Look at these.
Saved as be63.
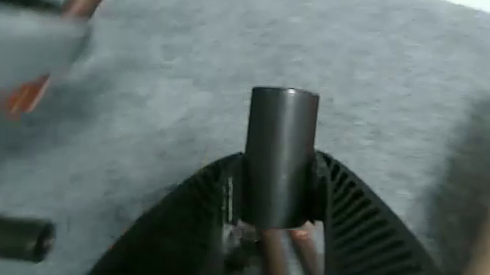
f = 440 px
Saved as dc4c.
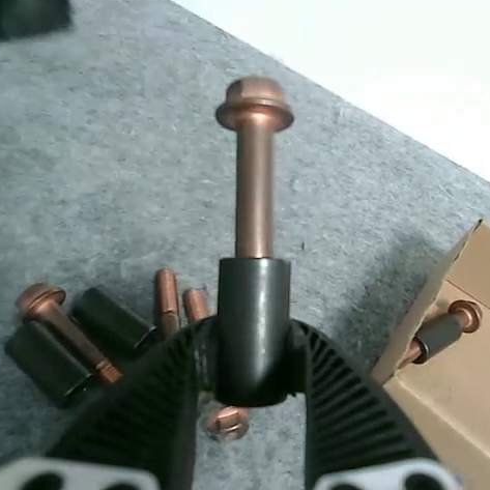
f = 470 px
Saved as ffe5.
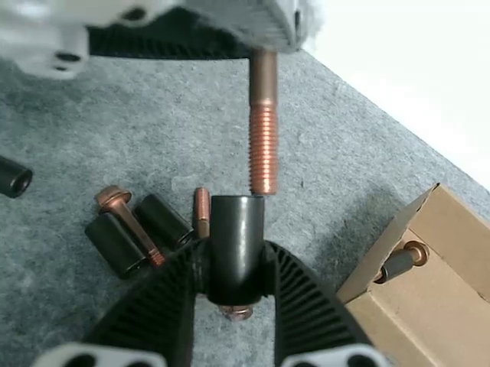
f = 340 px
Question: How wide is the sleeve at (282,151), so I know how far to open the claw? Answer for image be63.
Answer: Just about 1.9 centimetres.

